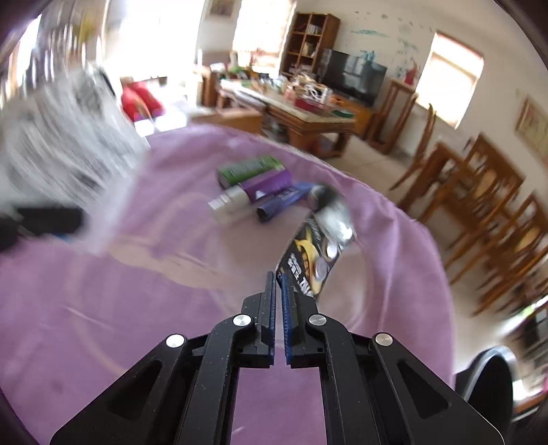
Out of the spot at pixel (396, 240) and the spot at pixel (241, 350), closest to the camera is the spot at pixel (241, 350).
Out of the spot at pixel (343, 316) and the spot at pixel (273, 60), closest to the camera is the spot at pixel (343, 316).
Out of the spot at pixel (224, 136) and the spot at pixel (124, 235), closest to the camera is the spot at pixel (124, 235).
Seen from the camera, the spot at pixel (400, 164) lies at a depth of 2.567 m.
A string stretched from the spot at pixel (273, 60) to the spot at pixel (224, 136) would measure 4.203 m.
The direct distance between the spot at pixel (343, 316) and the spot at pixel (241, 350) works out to 0.121 m.
